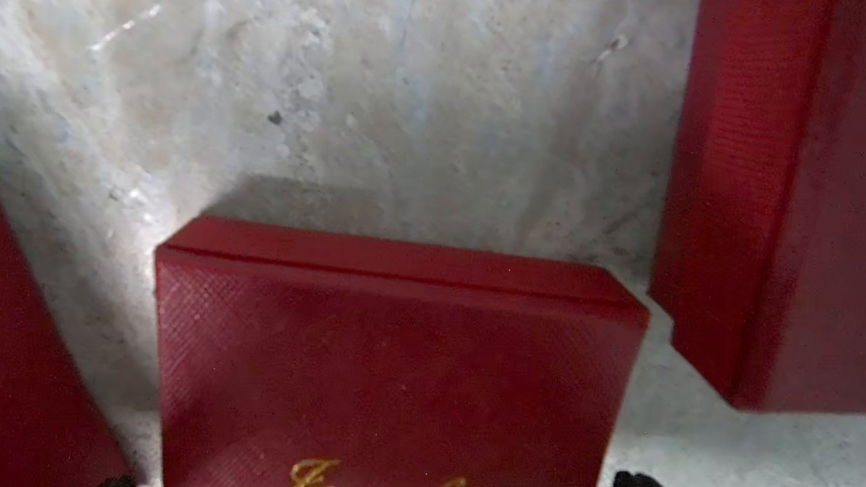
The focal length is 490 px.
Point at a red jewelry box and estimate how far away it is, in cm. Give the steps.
Pixel: (389, 387)
Edge pixels: (163, 428), (595, 484)
Span in the image = √((595 − 163)² + (484 − 428)²) = 436 px
Physical span ≈ 7.9 cm
Distance = focal length × physical span ÷ span in the image = 490 × 7.9 ÷ 436 = 8.9 cm
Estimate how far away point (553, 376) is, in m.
0.084
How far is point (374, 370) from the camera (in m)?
0.084
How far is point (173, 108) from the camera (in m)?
0.094
